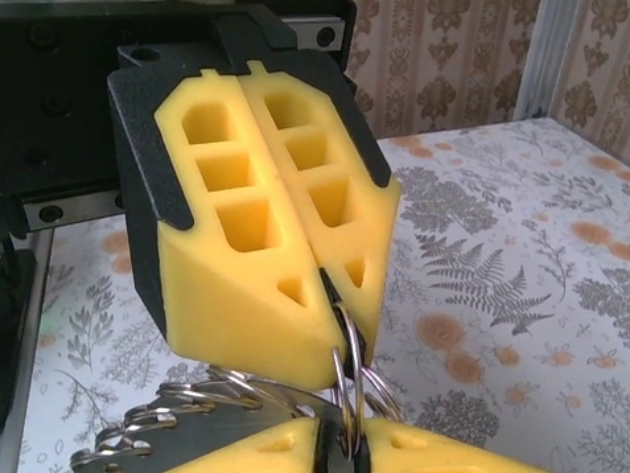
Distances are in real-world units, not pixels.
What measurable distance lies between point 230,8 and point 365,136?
0.047 m

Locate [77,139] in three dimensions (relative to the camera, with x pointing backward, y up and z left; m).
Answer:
(-0.127, 0.024, 0.058)

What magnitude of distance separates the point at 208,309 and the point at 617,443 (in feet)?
1.190

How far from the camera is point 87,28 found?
11.1 cm

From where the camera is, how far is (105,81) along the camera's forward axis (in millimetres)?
120

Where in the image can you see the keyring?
[348,365]

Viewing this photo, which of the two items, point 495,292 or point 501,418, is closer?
point 501,418

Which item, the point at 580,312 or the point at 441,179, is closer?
the point at 580,312

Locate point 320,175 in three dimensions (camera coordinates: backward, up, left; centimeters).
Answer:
(-10.5, 1.2, -0.1)

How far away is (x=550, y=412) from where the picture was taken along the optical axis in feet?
1.197

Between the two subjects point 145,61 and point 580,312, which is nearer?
point 145,61

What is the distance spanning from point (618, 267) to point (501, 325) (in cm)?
16.1

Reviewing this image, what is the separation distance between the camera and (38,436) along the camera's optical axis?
0.356m

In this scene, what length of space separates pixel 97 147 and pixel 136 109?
0.121ft

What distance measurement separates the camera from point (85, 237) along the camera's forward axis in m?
0.544

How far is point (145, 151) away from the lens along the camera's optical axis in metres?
0.096

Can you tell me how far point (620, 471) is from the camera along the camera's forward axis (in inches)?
12.92

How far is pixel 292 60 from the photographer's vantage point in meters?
0.119
